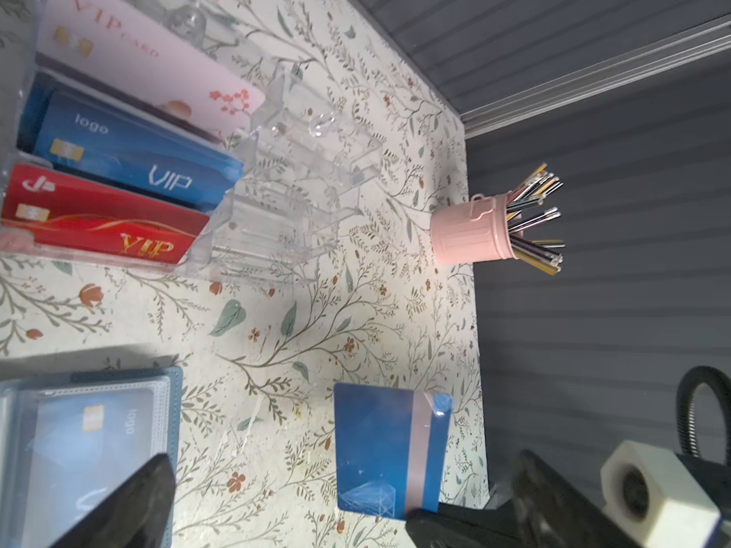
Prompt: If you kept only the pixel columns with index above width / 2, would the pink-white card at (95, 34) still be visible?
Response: No.

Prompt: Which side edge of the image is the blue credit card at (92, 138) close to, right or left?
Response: Left.

